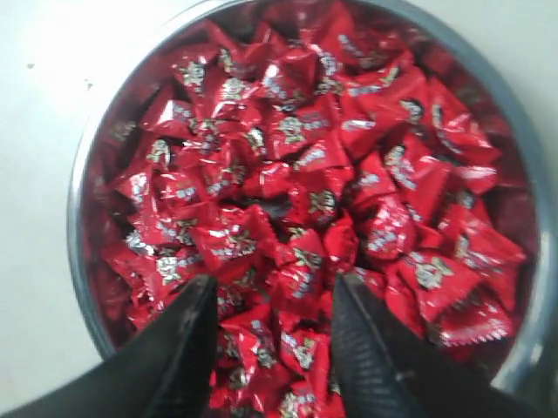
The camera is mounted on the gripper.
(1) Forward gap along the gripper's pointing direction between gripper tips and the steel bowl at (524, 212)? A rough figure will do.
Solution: 6 cm
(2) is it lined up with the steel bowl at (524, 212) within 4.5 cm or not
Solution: Nope
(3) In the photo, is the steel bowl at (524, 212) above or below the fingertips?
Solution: Above
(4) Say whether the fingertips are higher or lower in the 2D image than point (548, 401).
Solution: Higher
